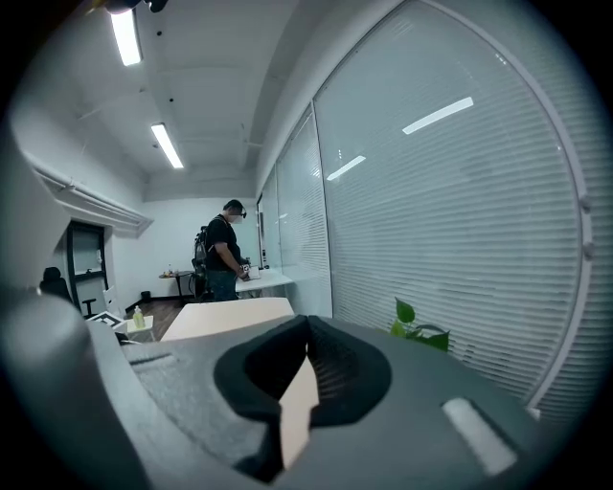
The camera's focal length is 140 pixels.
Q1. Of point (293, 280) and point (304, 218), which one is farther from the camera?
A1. Point (293, 280)

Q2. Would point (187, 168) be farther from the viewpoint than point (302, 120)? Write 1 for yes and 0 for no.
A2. 1

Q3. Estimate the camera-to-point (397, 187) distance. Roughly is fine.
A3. 49 cm

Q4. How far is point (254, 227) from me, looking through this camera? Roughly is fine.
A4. 380 cm

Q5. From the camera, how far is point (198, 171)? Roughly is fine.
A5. 318 cm

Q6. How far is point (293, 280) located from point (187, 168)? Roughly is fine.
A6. 430 cm

